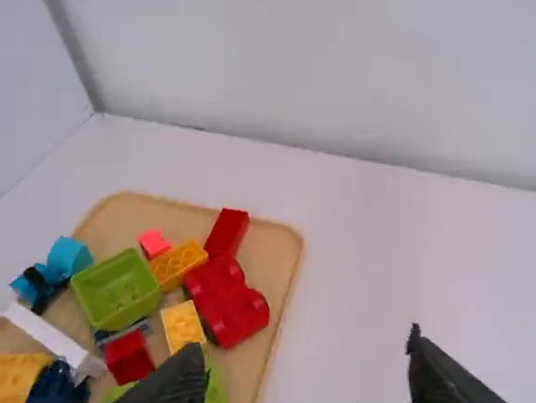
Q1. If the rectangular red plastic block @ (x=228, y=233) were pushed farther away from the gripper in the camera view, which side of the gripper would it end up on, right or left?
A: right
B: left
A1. B

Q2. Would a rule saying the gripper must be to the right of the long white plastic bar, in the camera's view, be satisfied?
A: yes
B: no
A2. A

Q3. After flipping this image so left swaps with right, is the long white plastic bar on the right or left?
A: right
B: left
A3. A

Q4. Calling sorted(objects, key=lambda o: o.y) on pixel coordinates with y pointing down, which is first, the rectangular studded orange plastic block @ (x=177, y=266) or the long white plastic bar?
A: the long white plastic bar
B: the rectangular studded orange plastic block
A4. B

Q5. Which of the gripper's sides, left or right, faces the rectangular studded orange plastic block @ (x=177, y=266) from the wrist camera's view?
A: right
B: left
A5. B

